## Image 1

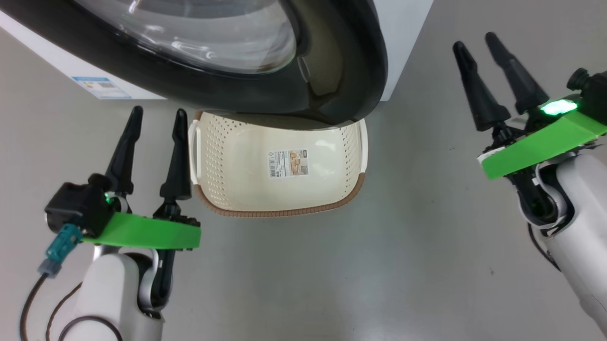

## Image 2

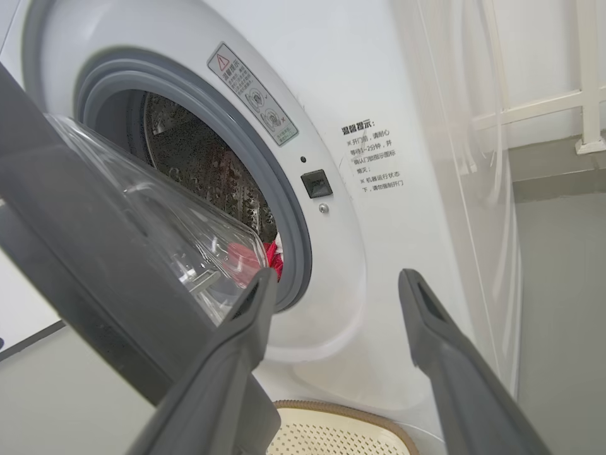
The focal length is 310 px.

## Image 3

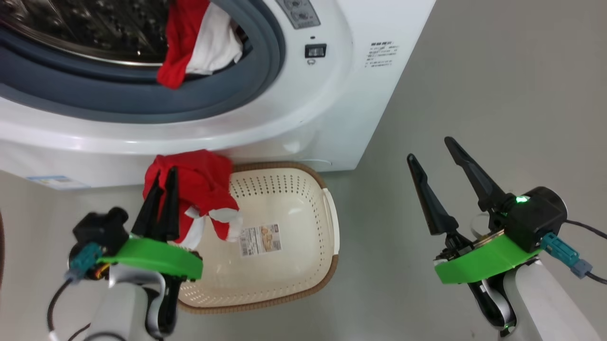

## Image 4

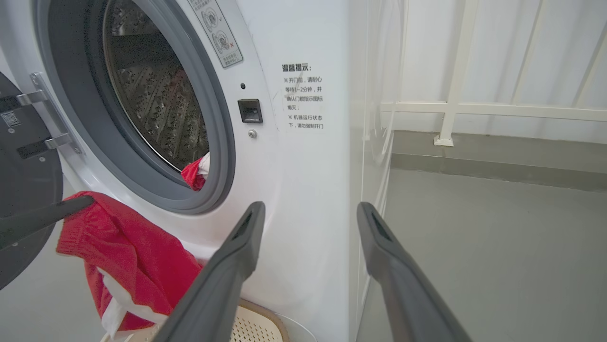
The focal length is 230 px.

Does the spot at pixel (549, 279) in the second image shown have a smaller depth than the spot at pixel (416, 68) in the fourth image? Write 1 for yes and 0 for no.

1

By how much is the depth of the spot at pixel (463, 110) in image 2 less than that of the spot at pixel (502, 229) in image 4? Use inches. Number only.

15.1

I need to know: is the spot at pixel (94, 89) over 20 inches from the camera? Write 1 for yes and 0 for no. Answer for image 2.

0

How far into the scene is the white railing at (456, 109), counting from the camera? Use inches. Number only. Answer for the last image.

33.2

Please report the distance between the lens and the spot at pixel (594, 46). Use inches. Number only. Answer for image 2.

25.7

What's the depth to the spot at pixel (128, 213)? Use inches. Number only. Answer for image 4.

10.1

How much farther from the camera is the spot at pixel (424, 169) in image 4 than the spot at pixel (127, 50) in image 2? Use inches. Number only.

24.2

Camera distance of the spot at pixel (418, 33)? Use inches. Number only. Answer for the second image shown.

6.5

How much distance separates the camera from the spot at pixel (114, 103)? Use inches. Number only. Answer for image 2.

13.9

